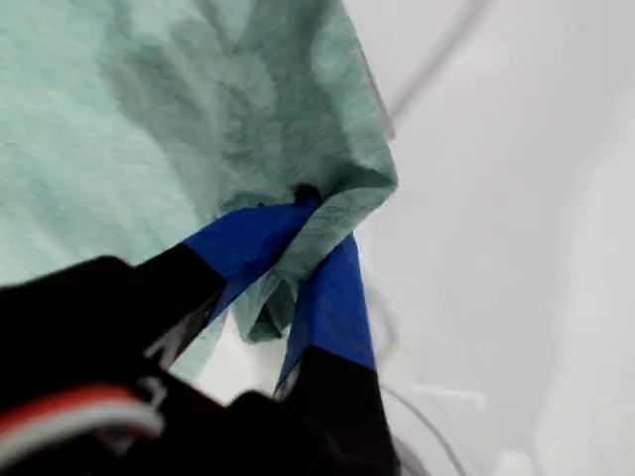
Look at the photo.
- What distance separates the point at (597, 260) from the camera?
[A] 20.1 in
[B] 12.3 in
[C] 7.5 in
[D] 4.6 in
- [C] 7.5 in
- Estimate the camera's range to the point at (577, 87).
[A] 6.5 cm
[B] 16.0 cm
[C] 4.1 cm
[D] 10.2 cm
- [B] 16.0 cm
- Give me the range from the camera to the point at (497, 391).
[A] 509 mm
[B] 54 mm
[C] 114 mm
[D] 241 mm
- [D] 241 mm
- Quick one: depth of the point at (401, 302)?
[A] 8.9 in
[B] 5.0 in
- [A] 8.9 in
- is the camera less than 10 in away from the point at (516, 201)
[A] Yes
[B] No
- [A] Yes
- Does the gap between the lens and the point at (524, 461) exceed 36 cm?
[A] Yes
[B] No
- [B] No
